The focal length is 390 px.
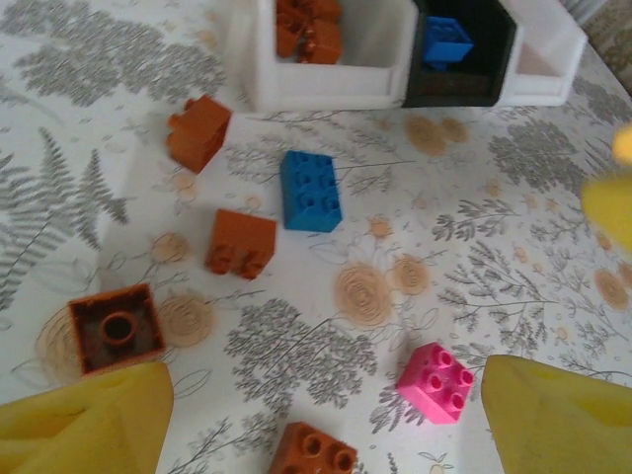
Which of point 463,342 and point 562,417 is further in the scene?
point 463,342

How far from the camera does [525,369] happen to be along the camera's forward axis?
0.081 meters

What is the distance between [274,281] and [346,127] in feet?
0.481

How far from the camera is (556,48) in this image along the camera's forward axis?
40.5 cm

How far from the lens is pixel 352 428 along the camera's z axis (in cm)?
20.0

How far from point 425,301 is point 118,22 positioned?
11.11 inches

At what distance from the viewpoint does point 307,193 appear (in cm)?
23.3

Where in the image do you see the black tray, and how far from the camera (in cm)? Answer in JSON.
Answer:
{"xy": [463, 91], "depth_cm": 32.9}

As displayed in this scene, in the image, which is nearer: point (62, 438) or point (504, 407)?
point (62, 438)

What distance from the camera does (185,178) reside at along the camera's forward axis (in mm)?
227

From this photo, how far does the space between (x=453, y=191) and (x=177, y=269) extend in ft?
0.747

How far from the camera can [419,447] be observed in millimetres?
210

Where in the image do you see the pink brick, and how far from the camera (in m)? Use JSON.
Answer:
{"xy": [437, 380], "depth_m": 0.208}

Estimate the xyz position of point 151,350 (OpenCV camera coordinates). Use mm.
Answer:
(-73, 49, 165)

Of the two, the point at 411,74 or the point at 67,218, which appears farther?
the point at 411,74

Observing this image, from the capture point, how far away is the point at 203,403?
0.179 meters

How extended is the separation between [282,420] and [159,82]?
220 millimetres

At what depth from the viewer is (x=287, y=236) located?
0.778ft

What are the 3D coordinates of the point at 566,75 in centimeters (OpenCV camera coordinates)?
(26.1, -17.1, 40.2)
